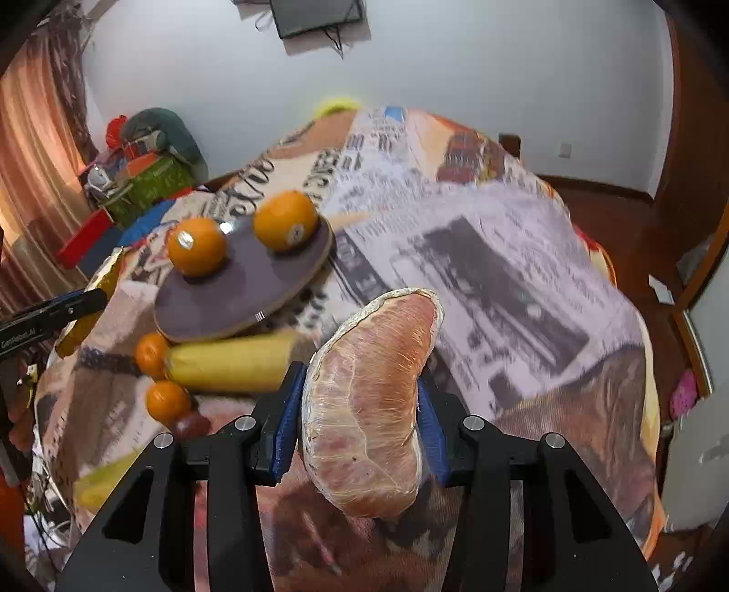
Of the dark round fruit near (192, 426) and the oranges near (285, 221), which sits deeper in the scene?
The oranges is further away.
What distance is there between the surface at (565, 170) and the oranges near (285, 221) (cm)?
That's roughly 177.1 cm.
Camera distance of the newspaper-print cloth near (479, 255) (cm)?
The camera is 22.9 cm from the newspaper-print cloth near (479, 255).
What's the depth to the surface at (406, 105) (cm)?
112.9 cm.
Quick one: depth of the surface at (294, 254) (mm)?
It's 257 mm away.
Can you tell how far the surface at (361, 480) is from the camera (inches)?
Close to 3.2 in.
